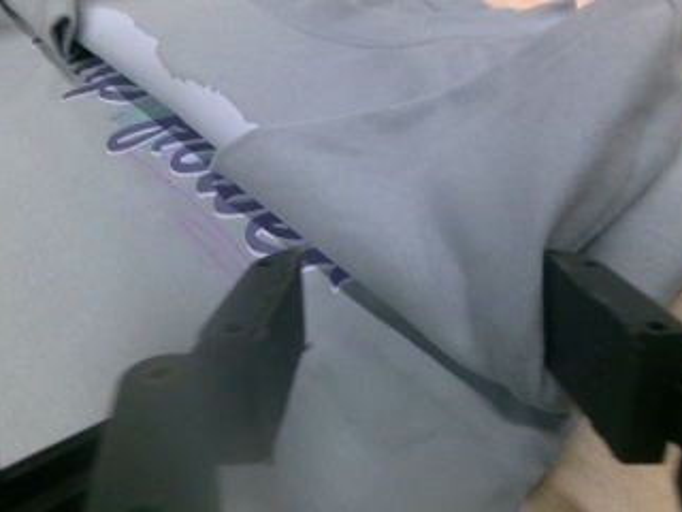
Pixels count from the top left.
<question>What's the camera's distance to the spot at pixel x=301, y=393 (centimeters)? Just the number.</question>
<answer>10.3</answer>
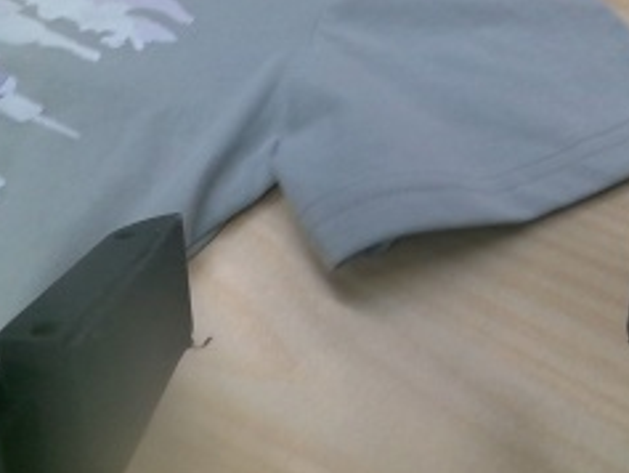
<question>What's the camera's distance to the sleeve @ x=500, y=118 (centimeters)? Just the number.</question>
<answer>18.1</answer>
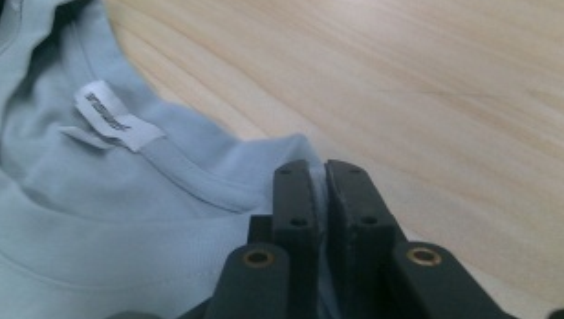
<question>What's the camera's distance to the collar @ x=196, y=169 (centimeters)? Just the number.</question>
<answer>12.3</answer>
